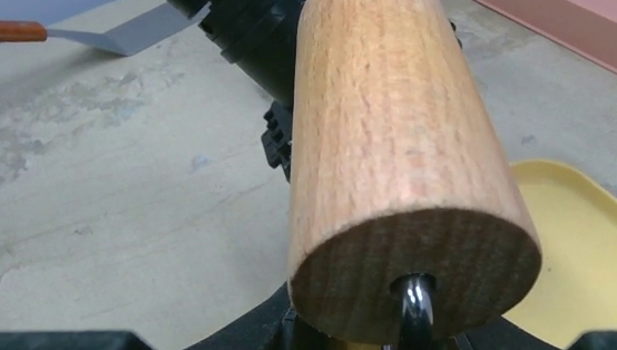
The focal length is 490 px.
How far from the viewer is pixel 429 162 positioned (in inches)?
1.94

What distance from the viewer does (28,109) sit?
0.47 meters

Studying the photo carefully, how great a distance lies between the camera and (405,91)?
0.189 feet

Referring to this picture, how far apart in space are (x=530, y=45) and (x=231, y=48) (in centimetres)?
28.1

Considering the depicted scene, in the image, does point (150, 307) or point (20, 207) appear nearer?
point (150, 307)

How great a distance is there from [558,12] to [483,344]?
370 millimetres

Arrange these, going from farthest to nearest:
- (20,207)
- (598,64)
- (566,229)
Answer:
(20,207) > (598,64) > (566,229)

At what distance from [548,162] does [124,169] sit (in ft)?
0.99

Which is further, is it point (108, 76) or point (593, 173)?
point (108, 76)

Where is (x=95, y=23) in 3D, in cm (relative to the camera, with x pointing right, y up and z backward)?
(-23.2, 16.6, -56.6)

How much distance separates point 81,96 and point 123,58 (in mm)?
59

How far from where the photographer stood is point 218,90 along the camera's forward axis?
42.7cm

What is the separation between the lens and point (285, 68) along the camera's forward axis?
204 millimetres

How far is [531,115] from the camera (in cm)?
32.4

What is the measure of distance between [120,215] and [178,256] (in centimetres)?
6.4

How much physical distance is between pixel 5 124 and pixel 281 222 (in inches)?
11.69

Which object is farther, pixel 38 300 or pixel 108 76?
pixel 108 76

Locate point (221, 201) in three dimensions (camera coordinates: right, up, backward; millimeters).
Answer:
(-57, -17, -336)

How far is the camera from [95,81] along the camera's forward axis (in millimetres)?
477

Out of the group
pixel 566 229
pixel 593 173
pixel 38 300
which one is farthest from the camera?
pixel 38 300

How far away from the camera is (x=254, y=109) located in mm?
397

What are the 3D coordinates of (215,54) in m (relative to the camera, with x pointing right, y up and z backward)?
(-0.085, 0.113, -0.469)

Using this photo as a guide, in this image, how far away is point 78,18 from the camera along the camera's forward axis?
585 mm
